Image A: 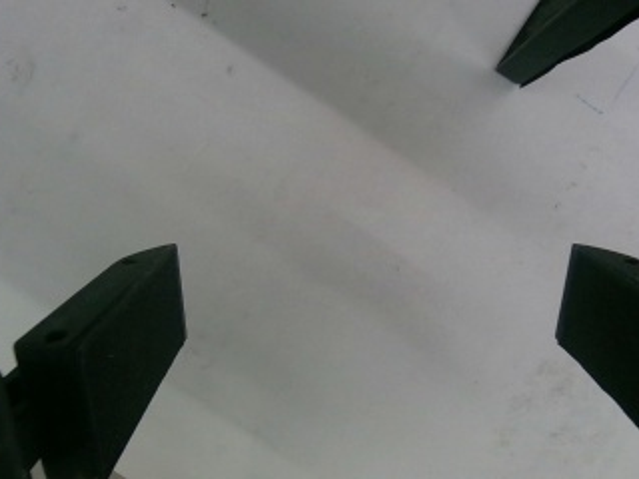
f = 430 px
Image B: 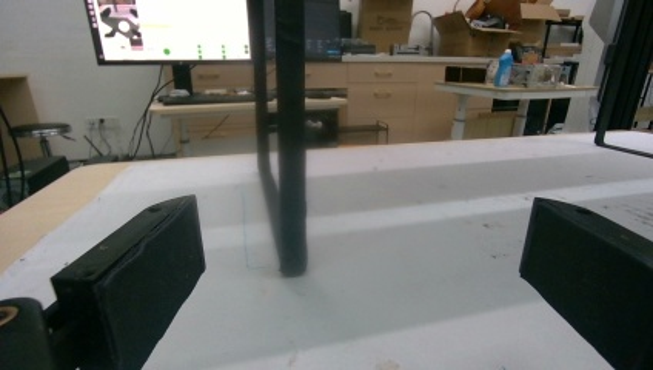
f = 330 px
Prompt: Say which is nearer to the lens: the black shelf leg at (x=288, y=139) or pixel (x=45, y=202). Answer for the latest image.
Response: black shelf leg at (x=288, y=139)

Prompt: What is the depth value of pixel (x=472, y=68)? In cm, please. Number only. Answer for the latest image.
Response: 179.9

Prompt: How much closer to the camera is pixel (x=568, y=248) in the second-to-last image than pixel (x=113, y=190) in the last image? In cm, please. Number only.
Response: 23.1

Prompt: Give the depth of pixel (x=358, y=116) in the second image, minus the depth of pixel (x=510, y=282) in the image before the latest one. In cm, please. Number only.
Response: 179.2

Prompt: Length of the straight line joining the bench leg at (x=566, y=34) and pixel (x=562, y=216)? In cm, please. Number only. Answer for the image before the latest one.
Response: 7.7

